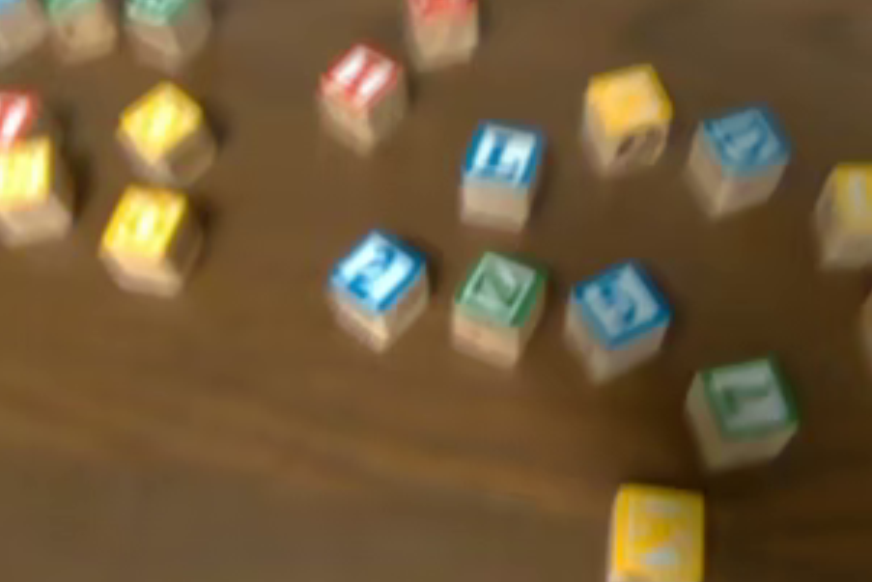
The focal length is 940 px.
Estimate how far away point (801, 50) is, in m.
0.476
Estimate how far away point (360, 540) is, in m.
0.363
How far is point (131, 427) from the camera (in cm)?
39.3
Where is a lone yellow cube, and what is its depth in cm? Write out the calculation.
Position in the image: (656, 542)
Edges: (611, 541), (706, 548)
Size in pixels = sqrt((706 - 611)^2 + (548 - 541)^2) = 95 px
Physical size ≈ 3.2 cm
Depth = focal length * physical size / size in pixels = 940 * 3.2 / 95 = 31.7 cm
